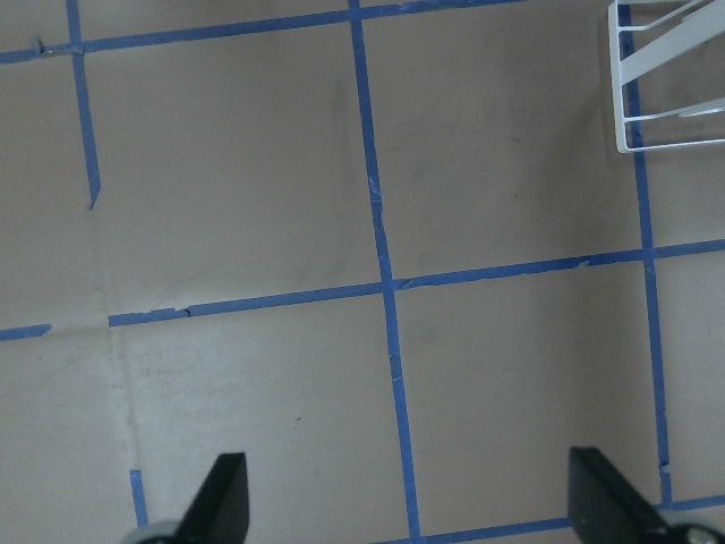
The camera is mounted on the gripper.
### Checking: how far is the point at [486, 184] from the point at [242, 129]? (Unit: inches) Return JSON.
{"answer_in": 8.6}

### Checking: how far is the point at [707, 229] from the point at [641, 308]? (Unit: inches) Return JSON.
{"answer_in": 3.6}

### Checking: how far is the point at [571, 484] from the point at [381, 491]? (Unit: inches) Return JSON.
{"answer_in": 14.5}

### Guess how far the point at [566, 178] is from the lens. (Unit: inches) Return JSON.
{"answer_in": 18.4}

